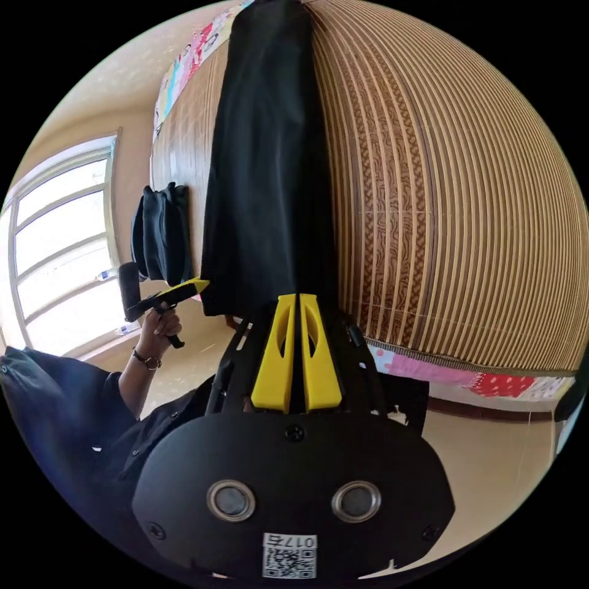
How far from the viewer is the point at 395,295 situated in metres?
0.178

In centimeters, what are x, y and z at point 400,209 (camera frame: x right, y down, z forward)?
(10.9, -9.3, 14.4)

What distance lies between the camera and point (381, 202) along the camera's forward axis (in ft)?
0.503

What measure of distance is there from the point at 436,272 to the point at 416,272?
2.2cm

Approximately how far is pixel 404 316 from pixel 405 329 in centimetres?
1.8

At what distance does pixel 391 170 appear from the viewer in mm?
132

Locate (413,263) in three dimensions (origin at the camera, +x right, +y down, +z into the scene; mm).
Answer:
(125, -38, 155)

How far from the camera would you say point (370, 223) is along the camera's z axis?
16.9 centimetres

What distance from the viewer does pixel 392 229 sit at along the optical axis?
6.17 inches

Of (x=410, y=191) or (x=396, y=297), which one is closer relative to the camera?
(x=410, y=191)

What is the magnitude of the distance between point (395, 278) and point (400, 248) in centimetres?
3.4

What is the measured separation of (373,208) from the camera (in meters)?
0.161

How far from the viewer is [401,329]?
7.27 inches

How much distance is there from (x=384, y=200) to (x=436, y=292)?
4.43 inches

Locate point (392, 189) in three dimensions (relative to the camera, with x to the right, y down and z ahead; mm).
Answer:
(102, -115, 140)

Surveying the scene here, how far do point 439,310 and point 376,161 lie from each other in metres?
0.176

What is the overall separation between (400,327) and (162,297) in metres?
0.382

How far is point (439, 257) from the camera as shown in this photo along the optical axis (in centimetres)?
13.4

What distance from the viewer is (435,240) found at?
0.430 feet
